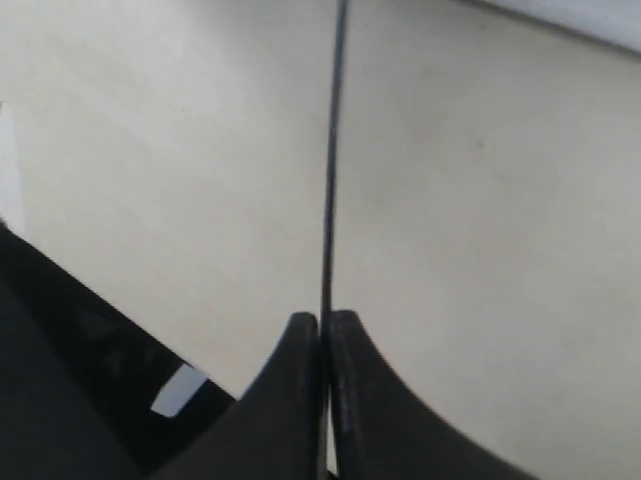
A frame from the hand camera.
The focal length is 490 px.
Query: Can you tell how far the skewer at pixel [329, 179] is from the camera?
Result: 179 mm.
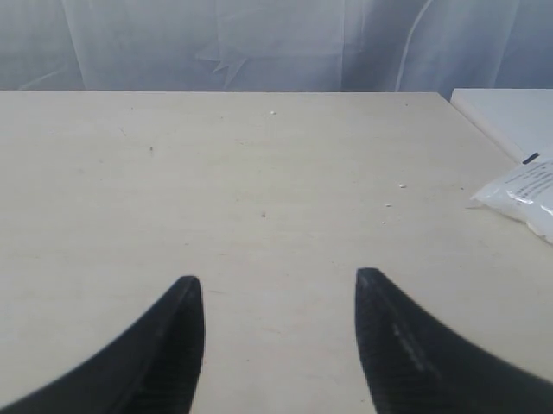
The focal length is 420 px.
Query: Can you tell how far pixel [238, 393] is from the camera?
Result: 240 mm.
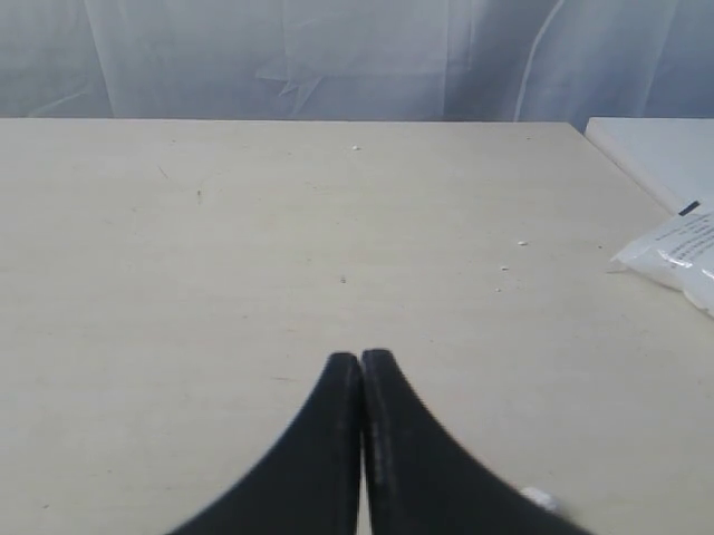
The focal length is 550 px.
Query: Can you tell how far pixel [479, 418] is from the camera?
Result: 291 mm.
